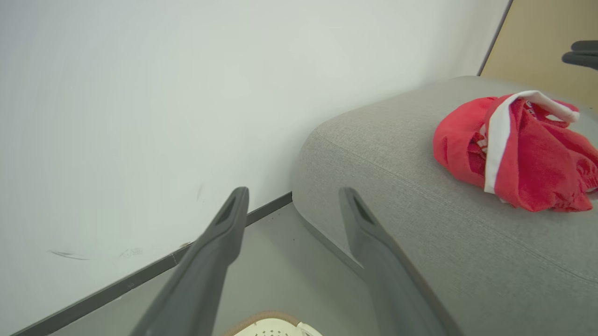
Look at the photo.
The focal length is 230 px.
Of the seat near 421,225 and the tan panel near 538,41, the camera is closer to the seat.
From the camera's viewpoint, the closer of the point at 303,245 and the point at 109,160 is the point at 109,160.
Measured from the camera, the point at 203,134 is 439 millimeters away.
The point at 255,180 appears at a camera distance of 595 millimeters.
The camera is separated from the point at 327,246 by 580 millimeters.
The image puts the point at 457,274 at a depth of 307 millimeters.
